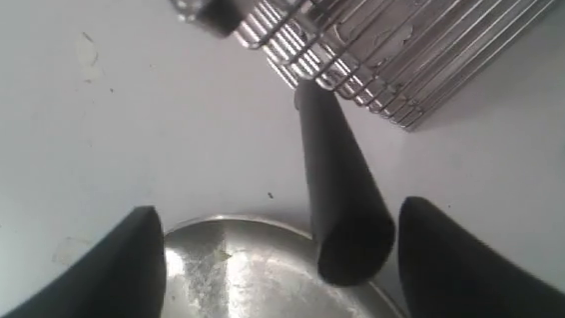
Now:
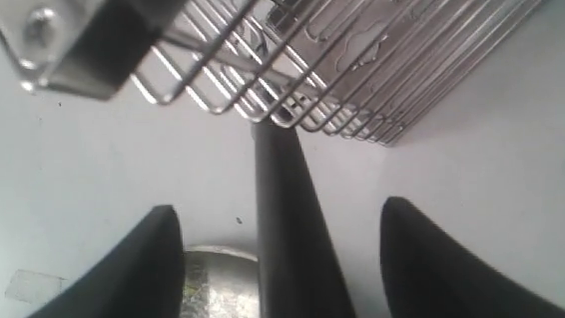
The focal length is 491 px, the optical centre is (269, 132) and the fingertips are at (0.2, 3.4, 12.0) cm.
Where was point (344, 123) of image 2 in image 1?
[373, 97]
